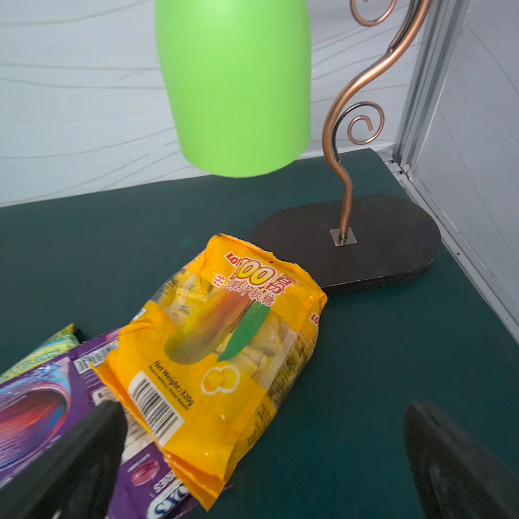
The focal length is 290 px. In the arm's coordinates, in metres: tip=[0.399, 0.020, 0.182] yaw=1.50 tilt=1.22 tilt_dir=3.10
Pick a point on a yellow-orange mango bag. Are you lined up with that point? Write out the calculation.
Yellow-orange mango bag: at (202, 368)
Going straight down, the gripper lands at: (278, 494)
Offset right in the image ≈ -0.055 m
Offset up in the image ≈ 0.067 m
Image right, in the arm's axes = (cos(yaw), sin(yaw)) = (cos(1.50), sin(1.50)) = (0.071, 0.997)
Image up, in the arm's axes = (-sin(yaw), cos(yaw)) = (-0.997, 0.071)
Move = offset right * image right + offset up * image up = -0.055 * (0.071, 0.997) + 0.067 * (-0.997, 0.071) = (-0.071, -0.050) m
Goal = tip + move = (0.399, 0.020) + (-0.071, -0.050) = (0.328, -0.030) m
Distance to move = sqrt((-0.071)^2 + (-0.050)^2) = 0.087 m
Lined up (within 0.02 m)? 0.087 >= 0.02, so no
